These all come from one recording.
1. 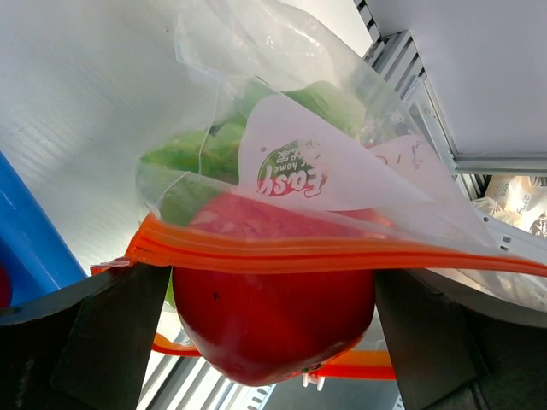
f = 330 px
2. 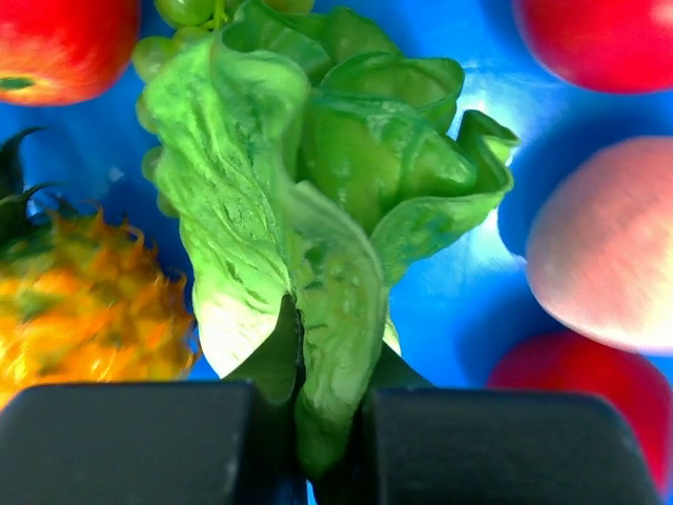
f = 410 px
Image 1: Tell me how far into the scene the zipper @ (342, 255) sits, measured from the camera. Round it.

4 in.

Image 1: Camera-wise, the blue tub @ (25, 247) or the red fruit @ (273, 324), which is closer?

The red fruit.

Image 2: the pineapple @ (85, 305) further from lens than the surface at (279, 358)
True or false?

True.

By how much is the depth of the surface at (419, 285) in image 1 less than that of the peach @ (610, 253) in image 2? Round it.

1 in.

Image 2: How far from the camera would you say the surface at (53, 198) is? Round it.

8 in.

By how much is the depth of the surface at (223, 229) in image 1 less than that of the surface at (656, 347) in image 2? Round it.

1 in.

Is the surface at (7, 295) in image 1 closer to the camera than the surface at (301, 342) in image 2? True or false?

False.

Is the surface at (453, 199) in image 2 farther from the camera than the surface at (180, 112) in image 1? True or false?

False.

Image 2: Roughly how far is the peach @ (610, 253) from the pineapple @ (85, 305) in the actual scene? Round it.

7 in.

